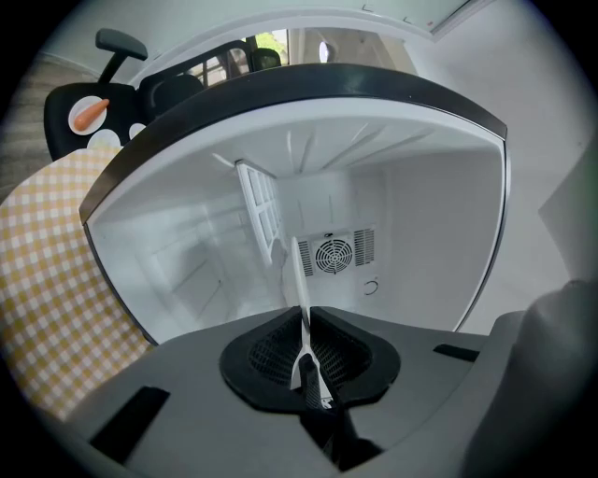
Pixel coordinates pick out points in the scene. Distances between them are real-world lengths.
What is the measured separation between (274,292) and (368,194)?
306 millimetres

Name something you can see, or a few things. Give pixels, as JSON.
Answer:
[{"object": "plate", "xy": [299, 275]}]

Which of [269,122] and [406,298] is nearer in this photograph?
[269,122]

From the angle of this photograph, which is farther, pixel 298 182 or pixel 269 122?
pixel 298 182

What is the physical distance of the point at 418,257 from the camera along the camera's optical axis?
209 mm

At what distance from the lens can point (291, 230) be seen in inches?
11.00

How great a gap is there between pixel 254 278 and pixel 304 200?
0.209 metres

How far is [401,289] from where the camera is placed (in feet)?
0.879

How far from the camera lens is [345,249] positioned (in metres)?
0.289

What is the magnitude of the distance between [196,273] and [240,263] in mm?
100

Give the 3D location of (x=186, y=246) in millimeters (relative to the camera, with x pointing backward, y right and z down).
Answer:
(-197, -193, 16)

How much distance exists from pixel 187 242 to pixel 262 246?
0.189 m

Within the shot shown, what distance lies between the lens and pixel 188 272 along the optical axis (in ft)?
0.630

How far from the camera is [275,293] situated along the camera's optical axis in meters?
0.330

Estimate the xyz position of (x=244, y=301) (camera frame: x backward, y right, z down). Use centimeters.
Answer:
(-33.2, -15.0, 16.6)

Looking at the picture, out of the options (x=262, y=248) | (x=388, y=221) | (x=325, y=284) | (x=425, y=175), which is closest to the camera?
(x=262, y=248)

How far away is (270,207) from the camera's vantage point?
0.150m

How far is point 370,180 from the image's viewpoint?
0.822ft
